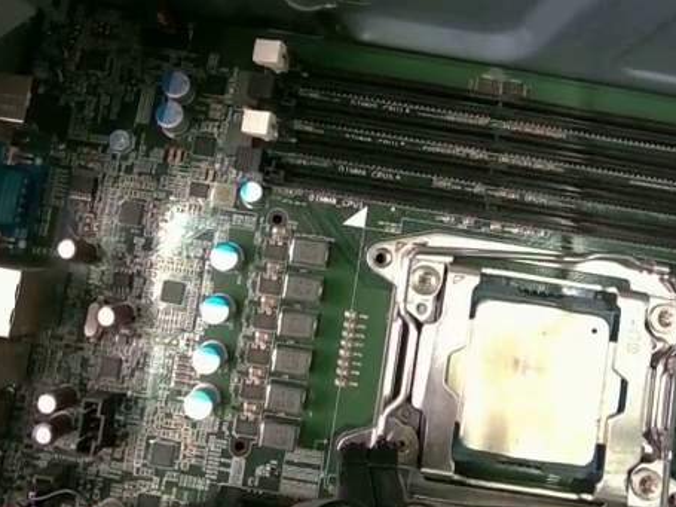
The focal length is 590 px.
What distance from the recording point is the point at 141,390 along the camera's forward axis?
17.0 centimetres

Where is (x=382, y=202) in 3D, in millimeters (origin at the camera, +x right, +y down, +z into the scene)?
(13, -15, 175)

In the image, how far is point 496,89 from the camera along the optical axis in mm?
176

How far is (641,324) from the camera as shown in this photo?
16.9 cm

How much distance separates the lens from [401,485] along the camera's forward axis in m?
0.13

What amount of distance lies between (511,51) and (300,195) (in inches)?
2.98

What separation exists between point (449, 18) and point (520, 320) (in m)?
0.09

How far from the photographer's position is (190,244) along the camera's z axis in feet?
0.56

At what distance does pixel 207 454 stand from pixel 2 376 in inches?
2.34

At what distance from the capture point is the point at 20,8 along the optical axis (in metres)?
0.12

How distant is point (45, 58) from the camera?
0.554 ft

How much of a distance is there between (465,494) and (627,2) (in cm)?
13.3

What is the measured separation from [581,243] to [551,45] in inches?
2.27

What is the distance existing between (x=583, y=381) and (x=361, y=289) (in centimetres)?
6.7

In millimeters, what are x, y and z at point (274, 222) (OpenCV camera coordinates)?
(-19, -9, 173)

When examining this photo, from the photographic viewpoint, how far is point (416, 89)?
173 millimetres

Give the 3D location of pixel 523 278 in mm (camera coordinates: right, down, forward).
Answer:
(54, 7, 172)

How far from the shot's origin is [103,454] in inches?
6.67
